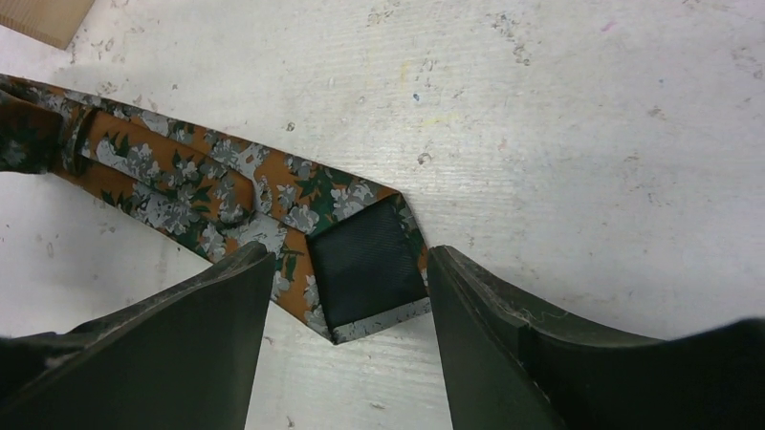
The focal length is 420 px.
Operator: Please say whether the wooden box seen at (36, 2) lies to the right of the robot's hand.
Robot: No
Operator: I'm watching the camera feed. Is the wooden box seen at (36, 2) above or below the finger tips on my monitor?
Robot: Above
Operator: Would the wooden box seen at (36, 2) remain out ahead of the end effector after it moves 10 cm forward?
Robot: Yes
